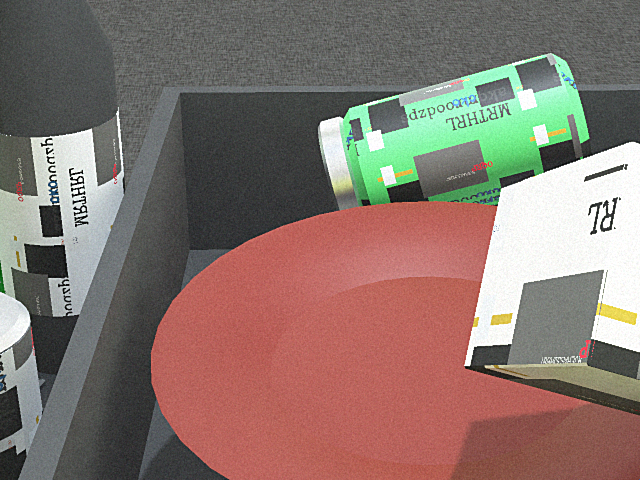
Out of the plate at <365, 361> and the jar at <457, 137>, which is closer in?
plate

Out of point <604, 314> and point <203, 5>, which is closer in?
point <604, 314>

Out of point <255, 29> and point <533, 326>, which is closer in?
point <533, 326>

